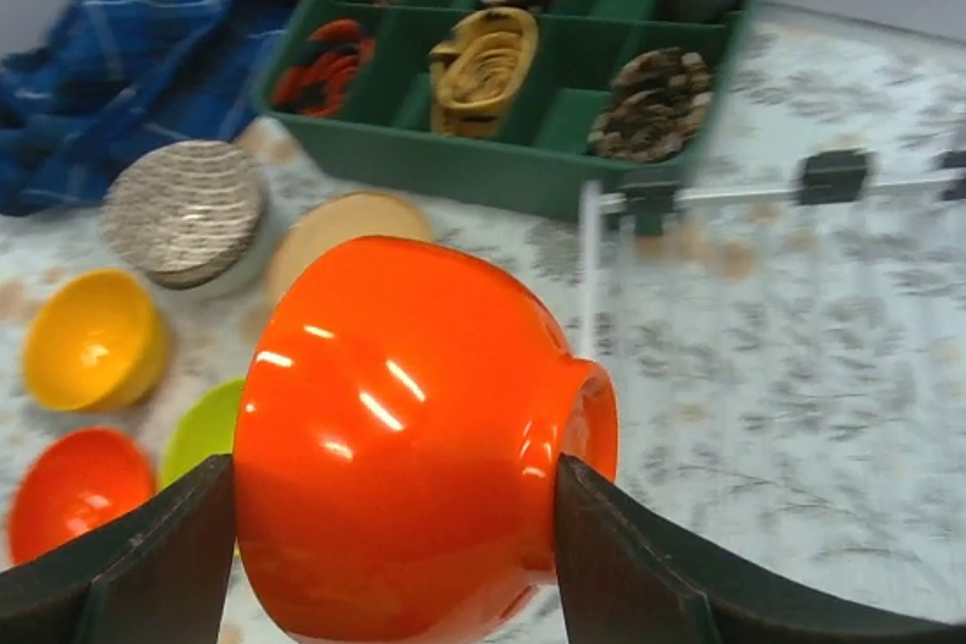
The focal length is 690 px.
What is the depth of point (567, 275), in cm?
45.1
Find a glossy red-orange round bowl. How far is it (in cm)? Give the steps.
Position in the image: (416, 398)
Edge pixels: (237, 423), (553, 476)
Apparent span = √((553 − 237)² + (476 − 423)²) = 320 px
True span ≈ 6.5 cm
Distance from the camera = focal length × true span / apparent span = 690 × 6.5 / 320 = 14.0 cm
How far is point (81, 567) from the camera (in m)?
0.086
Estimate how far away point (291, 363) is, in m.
0.142
